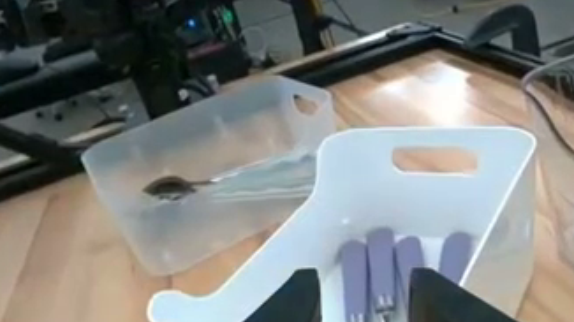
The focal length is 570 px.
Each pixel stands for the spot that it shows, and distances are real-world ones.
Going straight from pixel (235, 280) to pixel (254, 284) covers 0.017 m.
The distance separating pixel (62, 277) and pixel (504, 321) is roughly 0.476 m.
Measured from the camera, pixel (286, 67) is 0.830 m away.
